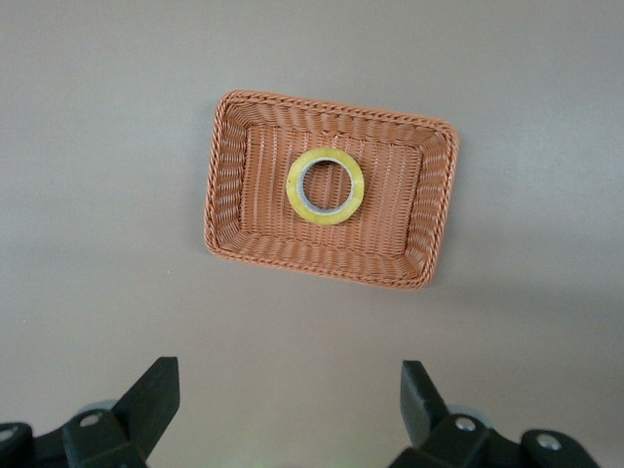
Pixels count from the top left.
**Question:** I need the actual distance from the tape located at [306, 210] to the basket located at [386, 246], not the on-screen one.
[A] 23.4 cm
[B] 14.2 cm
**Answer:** B

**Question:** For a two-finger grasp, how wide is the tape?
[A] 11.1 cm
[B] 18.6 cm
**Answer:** A

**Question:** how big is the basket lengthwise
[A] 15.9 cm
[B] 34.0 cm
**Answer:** B

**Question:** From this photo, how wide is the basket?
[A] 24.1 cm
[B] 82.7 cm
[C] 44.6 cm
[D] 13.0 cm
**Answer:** A

